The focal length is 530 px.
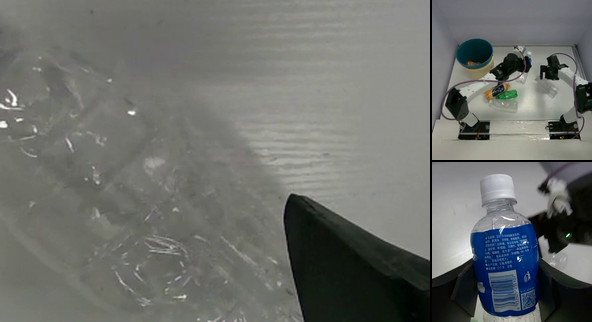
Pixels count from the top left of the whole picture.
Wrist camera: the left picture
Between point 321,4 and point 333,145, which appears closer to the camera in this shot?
point 321,4

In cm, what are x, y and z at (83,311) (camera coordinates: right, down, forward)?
(-6.1, 6.9, 23.9)

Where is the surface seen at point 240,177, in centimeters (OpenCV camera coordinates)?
(1.0, 0.7, 21.7)

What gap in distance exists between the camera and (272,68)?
0.199m

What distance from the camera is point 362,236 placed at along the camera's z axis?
0.379 feet

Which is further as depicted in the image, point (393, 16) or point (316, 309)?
point (393, 16)

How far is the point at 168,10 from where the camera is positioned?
18.6cm

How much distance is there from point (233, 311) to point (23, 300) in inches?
4.12

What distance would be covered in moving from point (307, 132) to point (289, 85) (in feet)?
0.069

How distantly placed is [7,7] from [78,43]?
2.9cm

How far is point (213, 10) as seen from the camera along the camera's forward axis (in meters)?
0.188

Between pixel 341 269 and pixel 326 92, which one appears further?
pixel 326 92

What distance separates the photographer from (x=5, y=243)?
22.0 cm

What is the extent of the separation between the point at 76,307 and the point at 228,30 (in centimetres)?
14.1

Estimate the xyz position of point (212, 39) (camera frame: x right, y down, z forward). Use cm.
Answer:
(-0.1, -4.5, 19.2)

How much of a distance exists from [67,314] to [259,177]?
0.358 ft

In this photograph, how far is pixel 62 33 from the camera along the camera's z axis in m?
0.186

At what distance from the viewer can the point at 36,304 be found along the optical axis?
235mm

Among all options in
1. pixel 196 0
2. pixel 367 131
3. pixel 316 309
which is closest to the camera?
pixel 316 309

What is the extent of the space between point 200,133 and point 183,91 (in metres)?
0.019

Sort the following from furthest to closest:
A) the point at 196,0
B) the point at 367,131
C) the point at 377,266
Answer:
the point at 367,131
the point at 196,0
the point at 377,266

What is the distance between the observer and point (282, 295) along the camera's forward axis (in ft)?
0.643

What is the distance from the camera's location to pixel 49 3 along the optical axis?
181mm
